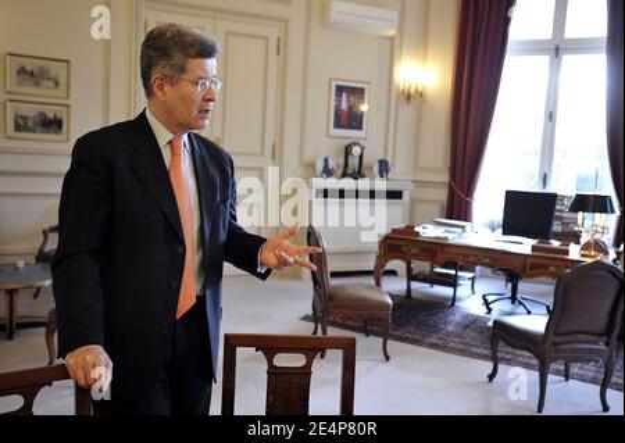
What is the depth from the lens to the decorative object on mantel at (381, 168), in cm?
618.8
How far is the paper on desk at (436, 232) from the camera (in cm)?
461.9
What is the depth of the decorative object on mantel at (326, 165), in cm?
593.0
